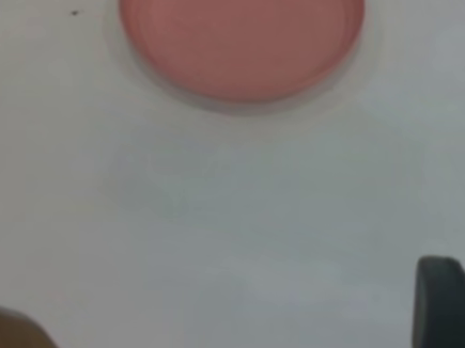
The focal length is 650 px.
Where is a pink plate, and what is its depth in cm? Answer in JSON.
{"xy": [241, 2], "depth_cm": 55.9}
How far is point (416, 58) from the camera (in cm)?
54.9
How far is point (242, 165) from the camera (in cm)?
48.4
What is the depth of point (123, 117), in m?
0.498
